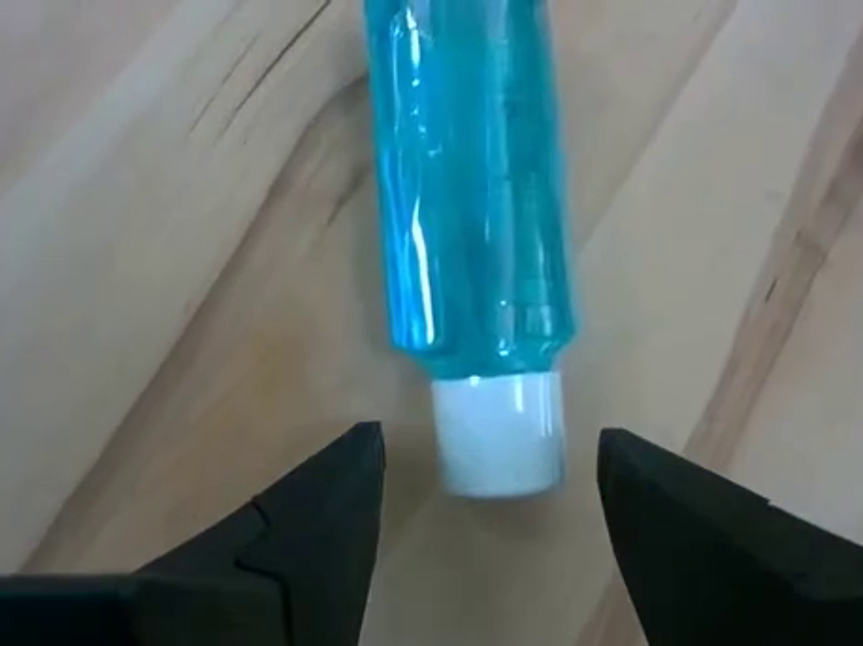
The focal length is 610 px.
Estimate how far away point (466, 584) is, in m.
0.12
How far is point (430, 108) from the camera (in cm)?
10.0
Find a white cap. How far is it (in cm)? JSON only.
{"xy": [500, 436], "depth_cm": 10.2}
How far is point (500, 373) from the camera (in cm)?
10.1
